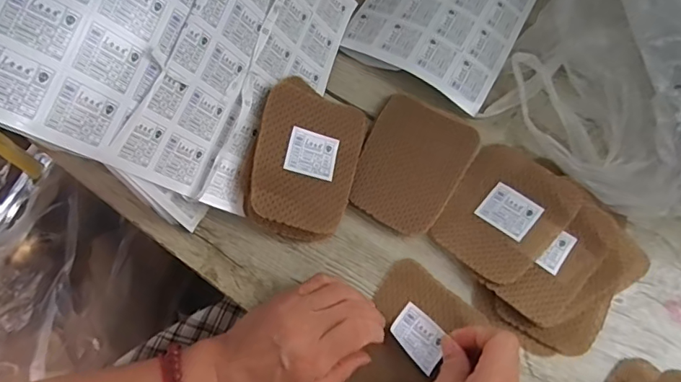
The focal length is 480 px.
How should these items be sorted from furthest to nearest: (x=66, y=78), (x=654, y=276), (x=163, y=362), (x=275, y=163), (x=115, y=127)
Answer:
(x=654, y=276), (x=275, y=163), (x=163, y=362), (x=115, y=127), (x=66, y=78)

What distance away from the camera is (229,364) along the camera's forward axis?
366mm

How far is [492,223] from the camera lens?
0.451 m

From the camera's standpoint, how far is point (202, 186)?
1.291 ft

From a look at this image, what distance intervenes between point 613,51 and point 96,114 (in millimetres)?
479

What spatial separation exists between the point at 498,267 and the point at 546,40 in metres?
0.250

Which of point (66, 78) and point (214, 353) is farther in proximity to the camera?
point (214, 353)

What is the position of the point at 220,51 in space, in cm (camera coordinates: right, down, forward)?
(-9.7, -11.3, 37.7)

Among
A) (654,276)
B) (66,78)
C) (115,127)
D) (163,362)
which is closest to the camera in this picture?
(66,78)

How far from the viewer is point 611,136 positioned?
0.457 metres

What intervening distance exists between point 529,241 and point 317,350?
0.214 meters

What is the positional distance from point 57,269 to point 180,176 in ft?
0.972

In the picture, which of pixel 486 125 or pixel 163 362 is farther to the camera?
pixel 486 125

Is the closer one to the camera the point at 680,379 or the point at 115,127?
the point at 115,127

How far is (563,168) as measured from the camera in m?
0.476

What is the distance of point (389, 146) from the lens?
1.518 feet

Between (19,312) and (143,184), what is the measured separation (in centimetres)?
28.5

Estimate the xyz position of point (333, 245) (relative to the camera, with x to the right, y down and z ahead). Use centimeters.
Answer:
(-0.7, 4.8, 43.8)

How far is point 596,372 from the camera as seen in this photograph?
431mm

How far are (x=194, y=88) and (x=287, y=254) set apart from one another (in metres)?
0.165

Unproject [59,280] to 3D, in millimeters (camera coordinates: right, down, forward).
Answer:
(-345, 110, 578)

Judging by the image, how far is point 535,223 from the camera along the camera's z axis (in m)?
0.446

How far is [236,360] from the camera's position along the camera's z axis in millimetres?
366
